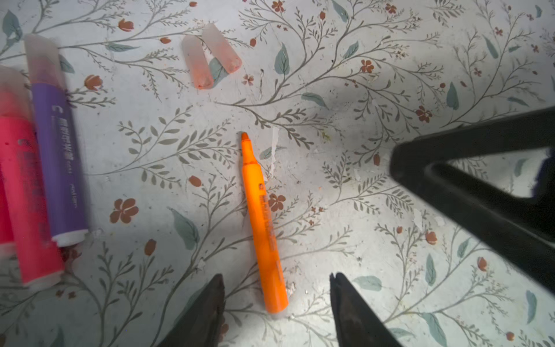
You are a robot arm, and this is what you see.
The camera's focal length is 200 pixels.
Operator: vertical offset of the purple pen near (62,172) from the tool axis in the gripper's frame (centimetres)?
Robot: up 3.5 cm
Operator: Determine how far the end effector tips are from the orange pen near (272,281). Give it in centimetres.
Robot: roughly 4.0 cm
Operator: Is the purple pen near (62,172) located on the left relative to the gripper in this image? (Y/N)
Robot: Y
